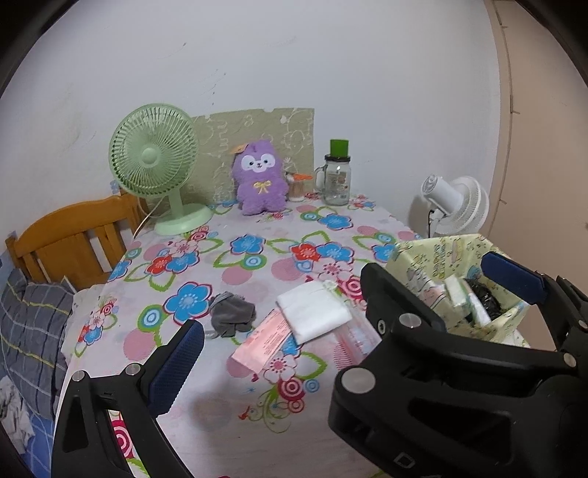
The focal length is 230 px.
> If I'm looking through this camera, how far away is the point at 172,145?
37.3 centimeters
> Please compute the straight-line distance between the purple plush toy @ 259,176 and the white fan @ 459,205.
70.8 centimeters
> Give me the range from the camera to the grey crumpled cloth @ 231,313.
26.2 centimeters
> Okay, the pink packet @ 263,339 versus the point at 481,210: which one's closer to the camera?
the pink packet @ 263,339
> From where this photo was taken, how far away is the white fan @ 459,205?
66.5 centimeters
